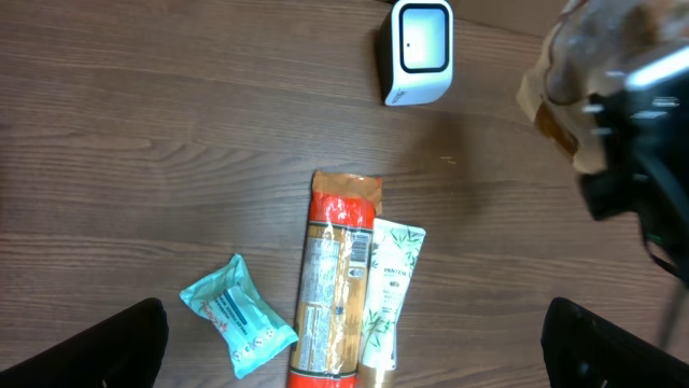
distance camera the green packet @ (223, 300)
40.3 centimeters
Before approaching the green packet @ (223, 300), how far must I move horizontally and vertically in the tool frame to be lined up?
14.2 centimeters left, 21.4 centimeters down
